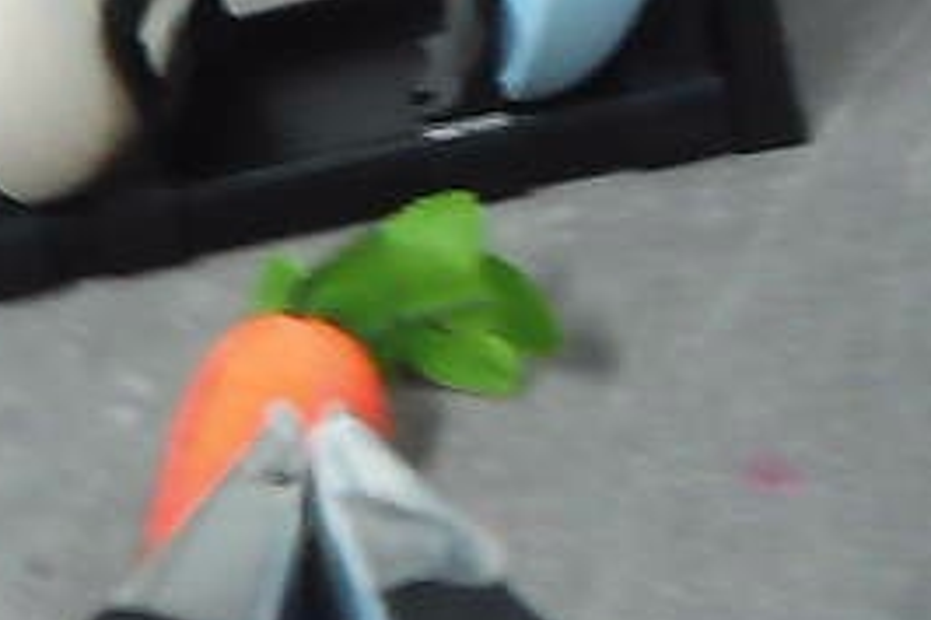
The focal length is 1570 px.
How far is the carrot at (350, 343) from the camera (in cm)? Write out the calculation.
Actual size: about 8.6 cm
Edges: (174, 420), (521, 270)
Apparent size = sqrt((521 - 174)^2 + (420 - 270)^2) = 378 px
Depth = focal length * actual size / apparent size = 1570 * 8.6 / 378 = 35.7 cm
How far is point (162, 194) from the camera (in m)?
0.423
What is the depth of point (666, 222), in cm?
37.7
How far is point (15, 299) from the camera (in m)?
0.443
